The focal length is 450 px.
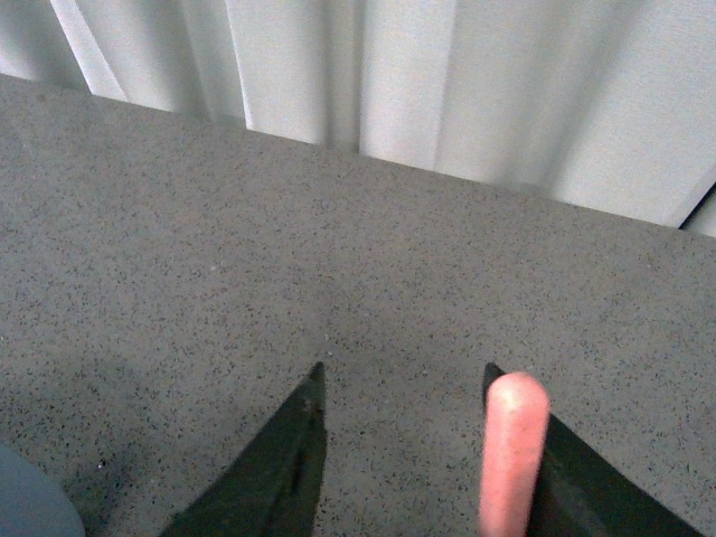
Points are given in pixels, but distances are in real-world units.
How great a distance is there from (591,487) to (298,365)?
0.244 meters

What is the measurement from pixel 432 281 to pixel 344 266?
69 millimetres

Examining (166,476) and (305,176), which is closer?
(166,476)

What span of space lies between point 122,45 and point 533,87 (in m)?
0.386

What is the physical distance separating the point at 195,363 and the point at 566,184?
0.350 meters

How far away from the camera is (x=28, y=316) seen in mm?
315

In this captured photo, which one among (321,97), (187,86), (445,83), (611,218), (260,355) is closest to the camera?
(260,355)

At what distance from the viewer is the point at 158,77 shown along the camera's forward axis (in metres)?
0.461

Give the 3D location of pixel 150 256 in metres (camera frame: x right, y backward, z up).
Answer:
(-0.164, -0.350, 0.014)

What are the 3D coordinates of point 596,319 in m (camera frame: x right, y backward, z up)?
(0.176, -0.327, -0.033)

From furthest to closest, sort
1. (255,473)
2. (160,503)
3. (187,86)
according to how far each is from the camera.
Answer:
(187,86), (160,503), (255,473)

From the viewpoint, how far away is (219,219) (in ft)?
1.240

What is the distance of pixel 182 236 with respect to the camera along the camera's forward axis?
1.197ft

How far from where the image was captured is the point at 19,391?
0.281 metres

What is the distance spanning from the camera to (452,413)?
279 mm

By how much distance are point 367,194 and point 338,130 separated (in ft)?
0.338

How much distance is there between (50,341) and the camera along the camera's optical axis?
0.302m

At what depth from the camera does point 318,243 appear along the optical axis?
1.195 feet

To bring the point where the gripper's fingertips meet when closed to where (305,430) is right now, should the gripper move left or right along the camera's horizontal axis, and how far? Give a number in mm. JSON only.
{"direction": "left", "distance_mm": 17}

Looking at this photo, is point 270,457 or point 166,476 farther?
point 166,476

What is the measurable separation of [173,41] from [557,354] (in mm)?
461

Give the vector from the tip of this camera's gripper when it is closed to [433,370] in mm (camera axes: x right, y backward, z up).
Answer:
(42, -196, -42)

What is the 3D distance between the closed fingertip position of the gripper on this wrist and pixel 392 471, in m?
0.181

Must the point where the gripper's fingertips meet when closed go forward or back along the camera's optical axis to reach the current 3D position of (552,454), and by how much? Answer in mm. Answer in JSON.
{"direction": "back", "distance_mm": 30}

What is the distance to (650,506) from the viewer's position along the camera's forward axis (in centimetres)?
6.1

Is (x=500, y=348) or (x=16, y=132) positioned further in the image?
(x=16, y=132)

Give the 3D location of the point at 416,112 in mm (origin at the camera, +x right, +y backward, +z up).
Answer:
(51, -386, 141)
